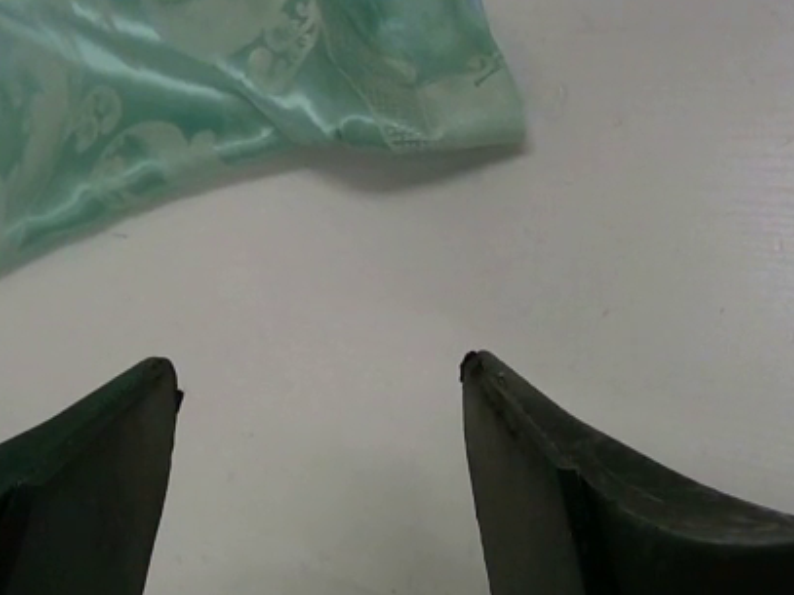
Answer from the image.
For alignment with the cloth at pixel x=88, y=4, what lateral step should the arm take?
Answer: left 10.3 cm
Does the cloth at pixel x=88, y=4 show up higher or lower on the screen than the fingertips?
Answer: higher
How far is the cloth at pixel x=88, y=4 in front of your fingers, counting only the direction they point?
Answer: 21.6 cm
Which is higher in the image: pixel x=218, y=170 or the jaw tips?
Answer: pixel x=218, y=170
